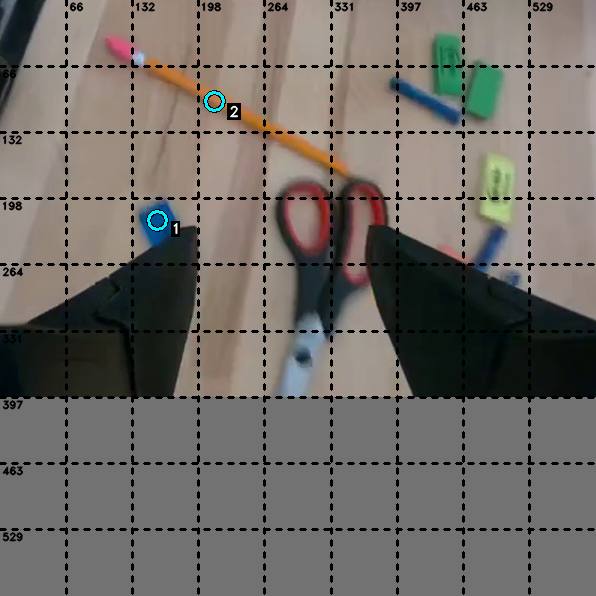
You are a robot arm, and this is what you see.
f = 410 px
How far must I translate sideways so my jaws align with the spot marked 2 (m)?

0.030 metres to the left

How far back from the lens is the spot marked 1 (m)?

0.256 metres

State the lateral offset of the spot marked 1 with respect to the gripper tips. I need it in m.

0.064 metres to the left

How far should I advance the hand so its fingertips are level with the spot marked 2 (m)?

0.185 metres

